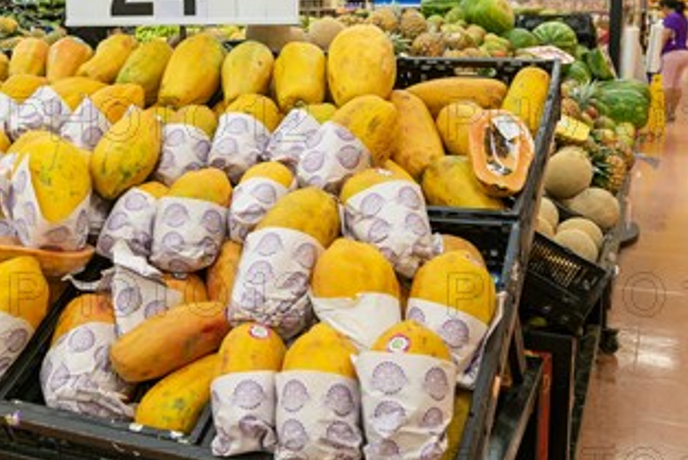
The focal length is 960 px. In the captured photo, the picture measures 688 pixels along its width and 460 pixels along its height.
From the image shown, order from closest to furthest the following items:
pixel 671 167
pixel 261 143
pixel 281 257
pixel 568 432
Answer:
1. pixel 281 257
2. pixel 261 143
3. pixel 568 432
4. pixel 671 167

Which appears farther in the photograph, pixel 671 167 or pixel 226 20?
pixel 671 167

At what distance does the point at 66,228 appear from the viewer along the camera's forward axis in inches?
62.6

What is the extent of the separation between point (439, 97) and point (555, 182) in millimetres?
1373

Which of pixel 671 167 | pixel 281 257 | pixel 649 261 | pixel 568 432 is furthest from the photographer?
pixel 671 167

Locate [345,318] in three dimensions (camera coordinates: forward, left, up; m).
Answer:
(1.44, 0.00, -0.13)

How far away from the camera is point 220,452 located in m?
1.36

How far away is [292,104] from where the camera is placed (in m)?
1.97

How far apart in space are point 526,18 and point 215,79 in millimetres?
4120

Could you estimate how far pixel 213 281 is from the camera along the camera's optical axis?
163 cm

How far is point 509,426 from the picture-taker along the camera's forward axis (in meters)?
1.90

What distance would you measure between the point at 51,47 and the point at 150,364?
3.62 feet

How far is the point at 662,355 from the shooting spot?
4222mm

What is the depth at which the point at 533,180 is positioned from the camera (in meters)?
1.88

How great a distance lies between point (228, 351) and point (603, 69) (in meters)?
4.11

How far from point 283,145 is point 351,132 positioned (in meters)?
0.13

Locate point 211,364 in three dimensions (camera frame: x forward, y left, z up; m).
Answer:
(1.50, 0.21, -0.21)

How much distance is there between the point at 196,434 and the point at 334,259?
0.33m

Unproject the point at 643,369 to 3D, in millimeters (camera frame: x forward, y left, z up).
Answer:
(4074, -1186, -553)

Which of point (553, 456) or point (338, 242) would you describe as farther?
point (553, 456)

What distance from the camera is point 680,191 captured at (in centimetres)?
773

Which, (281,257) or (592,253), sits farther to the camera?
(592,253)

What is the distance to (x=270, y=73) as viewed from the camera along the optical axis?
206cm
